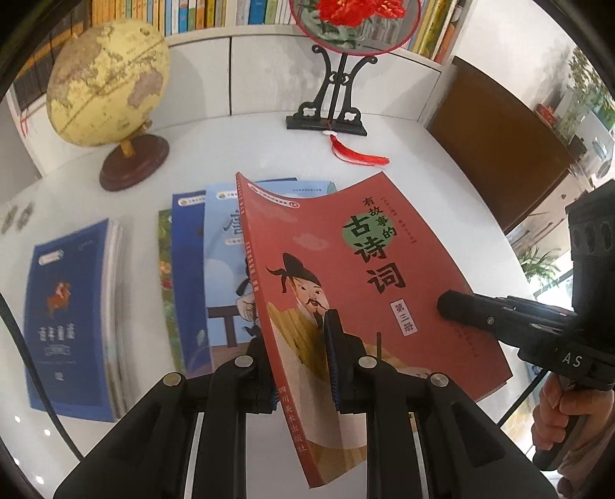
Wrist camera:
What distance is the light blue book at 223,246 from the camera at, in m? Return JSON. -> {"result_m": 0.234}
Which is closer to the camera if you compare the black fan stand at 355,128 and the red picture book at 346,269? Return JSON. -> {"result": "red picture book"}
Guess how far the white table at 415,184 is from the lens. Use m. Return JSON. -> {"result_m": 0.371}
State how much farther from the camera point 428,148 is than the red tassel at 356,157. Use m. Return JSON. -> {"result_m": 0.082}
